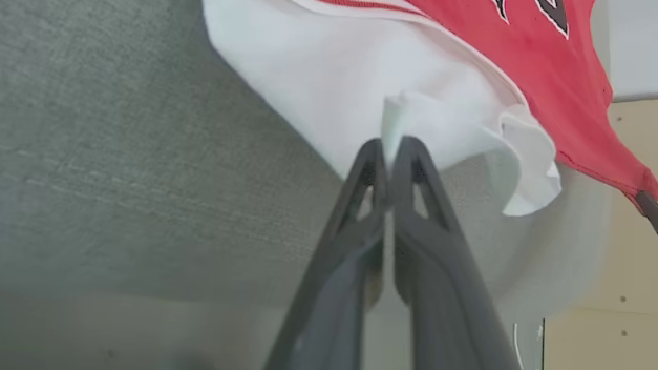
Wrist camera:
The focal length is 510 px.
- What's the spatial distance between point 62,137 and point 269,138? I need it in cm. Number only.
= 7.7
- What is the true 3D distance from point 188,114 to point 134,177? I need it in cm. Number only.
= 2.8
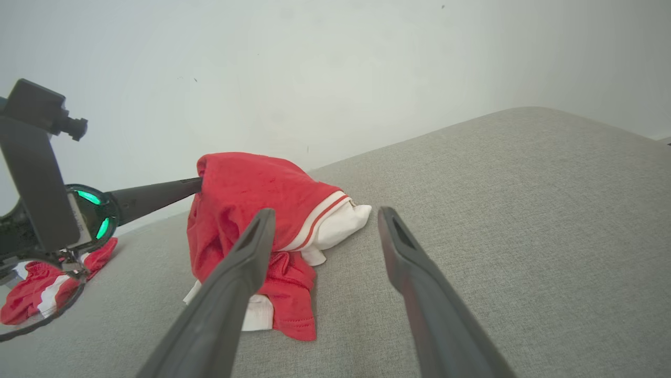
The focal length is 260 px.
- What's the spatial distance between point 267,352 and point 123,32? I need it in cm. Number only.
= 74.3
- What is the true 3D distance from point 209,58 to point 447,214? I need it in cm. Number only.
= 61.7
